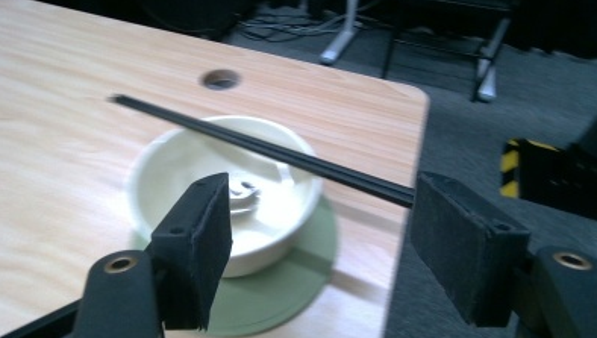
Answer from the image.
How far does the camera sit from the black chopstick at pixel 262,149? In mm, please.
The z-distance from the camera to the black chopstick at pixel 262,149 is 212 millimetres.

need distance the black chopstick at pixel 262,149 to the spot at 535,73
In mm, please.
As the crow flies, the black chopstick at pixel 262,149 to the spot at 535,73 is 2032 millimetres.

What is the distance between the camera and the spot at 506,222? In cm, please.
The distance between the lens and the spot at 506,222 is 6.8 centimetres.

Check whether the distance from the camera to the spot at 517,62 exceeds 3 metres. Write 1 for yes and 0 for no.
0

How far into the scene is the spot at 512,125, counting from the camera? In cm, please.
The z-distance from the camera to the spot at 512,125 is 143.1 centimetres.

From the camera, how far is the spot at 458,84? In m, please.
The distance between the lens and the spot at 458,84 is 1.629 metres.

